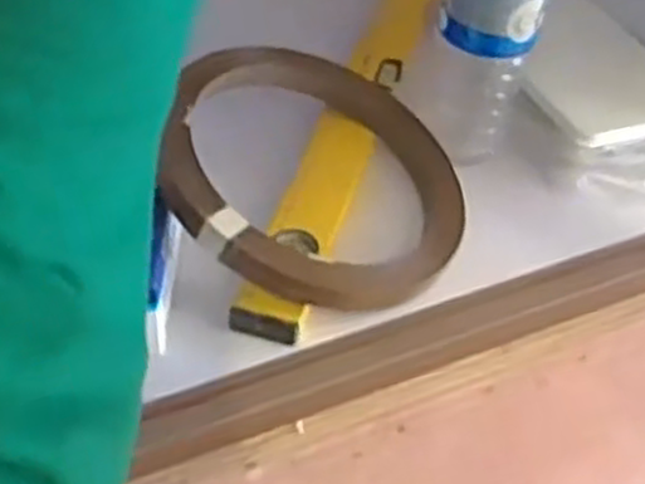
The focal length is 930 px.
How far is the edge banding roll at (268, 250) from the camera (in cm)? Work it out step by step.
Endpoints: (157, 188), (462, 188)
Real size ~ 22.6 cm
Apparent size = 462 - 157 = 305 px
Depth = focal length * real size / apparent size = 930 * 22.6 / 305 = 68.9 cm
